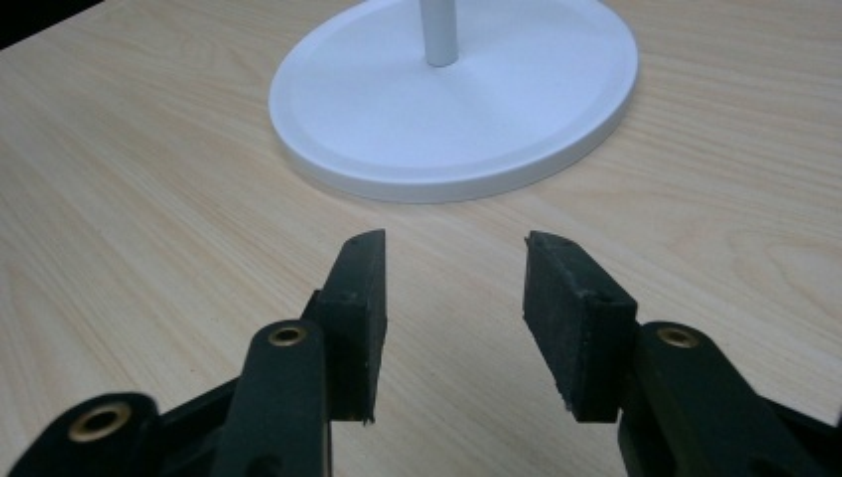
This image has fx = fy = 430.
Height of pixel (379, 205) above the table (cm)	0.0
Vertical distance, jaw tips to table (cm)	5.3
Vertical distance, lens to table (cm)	14.6
